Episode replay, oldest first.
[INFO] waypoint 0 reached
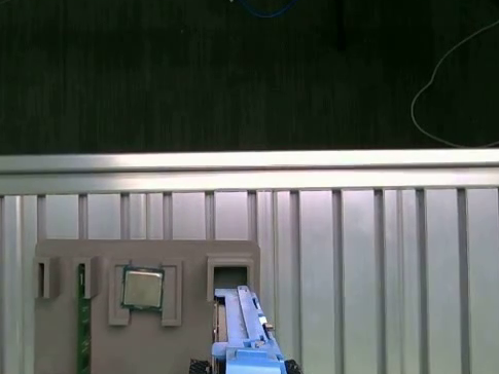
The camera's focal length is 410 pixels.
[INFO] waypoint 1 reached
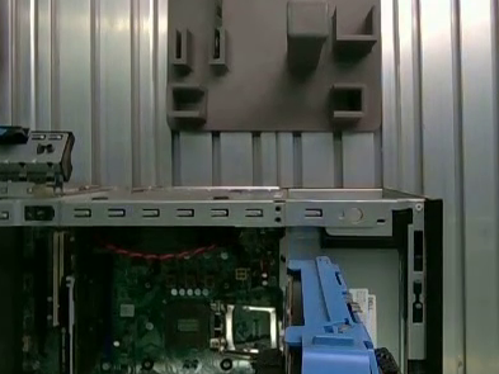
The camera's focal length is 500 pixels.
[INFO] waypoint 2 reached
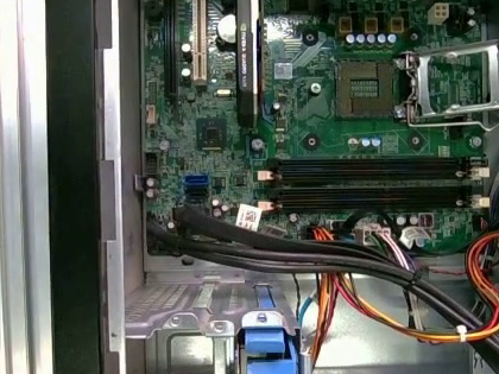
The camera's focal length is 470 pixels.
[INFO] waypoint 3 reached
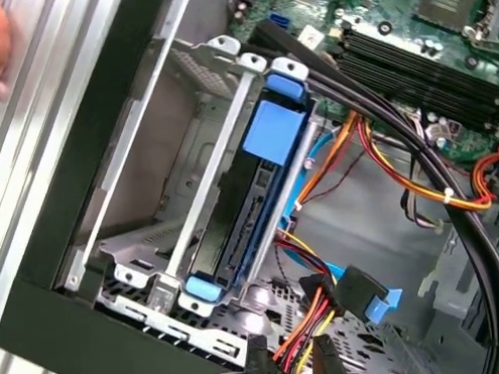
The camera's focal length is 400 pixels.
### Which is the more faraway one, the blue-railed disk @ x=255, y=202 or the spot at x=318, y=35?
The spot at x=318, y=35

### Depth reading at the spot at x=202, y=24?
0.287 m

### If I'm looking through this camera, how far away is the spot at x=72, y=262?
0.193 m

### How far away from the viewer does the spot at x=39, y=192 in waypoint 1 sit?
0.380 m

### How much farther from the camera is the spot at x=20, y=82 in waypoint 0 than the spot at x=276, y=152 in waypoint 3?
0.998 m

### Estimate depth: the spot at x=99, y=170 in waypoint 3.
0.187 m

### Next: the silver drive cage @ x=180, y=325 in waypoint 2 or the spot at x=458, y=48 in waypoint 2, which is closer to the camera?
The silver drive cage @ x=180, y=325 in waypoint 2

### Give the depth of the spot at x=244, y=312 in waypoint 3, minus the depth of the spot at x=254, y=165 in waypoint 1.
-0.261 m

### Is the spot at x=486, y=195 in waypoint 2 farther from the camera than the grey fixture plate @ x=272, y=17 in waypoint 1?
Nope

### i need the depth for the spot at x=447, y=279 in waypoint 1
0.480 m

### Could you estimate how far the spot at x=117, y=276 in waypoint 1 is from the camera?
0.493 m

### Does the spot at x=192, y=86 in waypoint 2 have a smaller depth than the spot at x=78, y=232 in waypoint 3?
Nope

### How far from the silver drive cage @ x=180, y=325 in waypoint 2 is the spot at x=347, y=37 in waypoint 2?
0.241 m

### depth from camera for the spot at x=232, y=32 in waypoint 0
1.243 m

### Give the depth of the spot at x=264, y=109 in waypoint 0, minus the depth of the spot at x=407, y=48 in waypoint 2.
0.889 m

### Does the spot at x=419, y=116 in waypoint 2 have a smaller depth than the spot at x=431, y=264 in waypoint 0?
Yep

